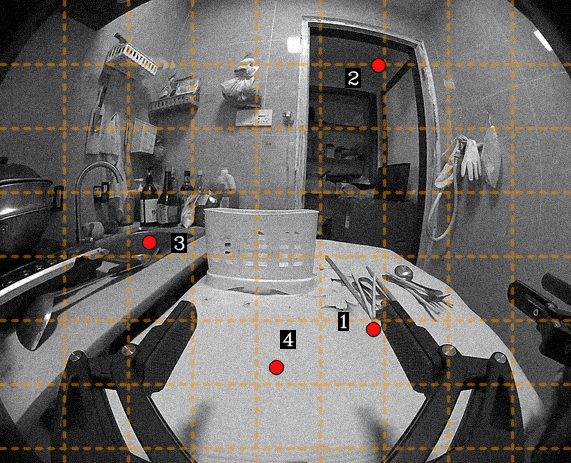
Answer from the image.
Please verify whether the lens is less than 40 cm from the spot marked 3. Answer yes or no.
No

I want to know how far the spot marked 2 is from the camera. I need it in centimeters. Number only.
153.8

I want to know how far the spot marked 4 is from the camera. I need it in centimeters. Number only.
18.0

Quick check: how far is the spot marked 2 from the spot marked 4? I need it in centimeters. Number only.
250.9

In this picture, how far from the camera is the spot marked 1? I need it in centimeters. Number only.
24.6

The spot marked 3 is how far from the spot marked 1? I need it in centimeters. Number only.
84.8

